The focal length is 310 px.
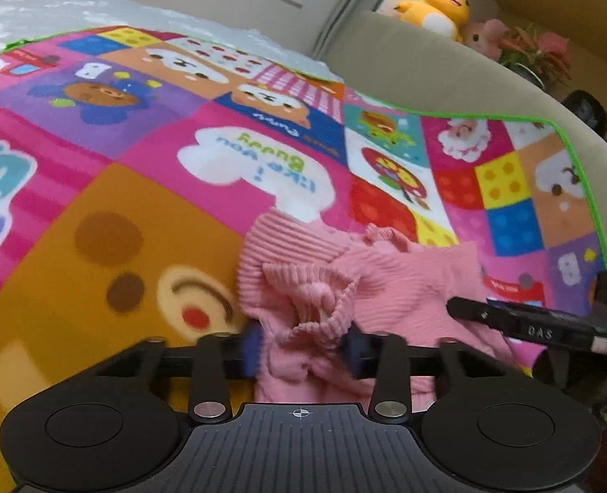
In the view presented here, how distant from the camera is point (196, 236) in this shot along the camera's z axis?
16.9 cm

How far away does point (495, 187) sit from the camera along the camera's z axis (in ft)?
1.561

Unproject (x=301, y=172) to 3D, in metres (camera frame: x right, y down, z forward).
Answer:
(-0.002, -0.074, 0.303)

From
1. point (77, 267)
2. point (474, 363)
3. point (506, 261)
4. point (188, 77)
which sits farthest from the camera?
point (506, 261)

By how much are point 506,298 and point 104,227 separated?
0.473 metres

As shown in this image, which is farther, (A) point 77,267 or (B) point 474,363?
(A) point 77,267

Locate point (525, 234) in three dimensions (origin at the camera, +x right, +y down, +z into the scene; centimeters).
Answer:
(36.9, -2.0, 41.5)

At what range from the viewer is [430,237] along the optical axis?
0.359 m

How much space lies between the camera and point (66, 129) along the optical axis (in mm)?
169

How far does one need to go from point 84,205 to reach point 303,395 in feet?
0.500

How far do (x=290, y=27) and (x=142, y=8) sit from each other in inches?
50.68

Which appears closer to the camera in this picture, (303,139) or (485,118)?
(303,139)

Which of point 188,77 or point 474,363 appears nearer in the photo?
point 474,363

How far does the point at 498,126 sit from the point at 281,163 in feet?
1.558

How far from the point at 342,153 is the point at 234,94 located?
17.3cm

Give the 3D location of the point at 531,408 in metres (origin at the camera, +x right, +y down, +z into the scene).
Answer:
(0.054, 0.038, 0.050)

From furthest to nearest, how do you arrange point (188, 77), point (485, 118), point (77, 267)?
point (485, 118) → point (188, 77) → point (77, 267)

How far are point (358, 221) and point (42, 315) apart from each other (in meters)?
0.267

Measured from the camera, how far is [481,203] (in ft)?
1.585

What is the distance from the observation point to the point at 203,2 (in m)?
1.348

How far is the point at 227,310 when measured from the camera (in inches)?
5.83

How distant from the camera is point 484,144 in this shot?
0.508 meters

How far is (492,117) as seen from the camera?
495mm
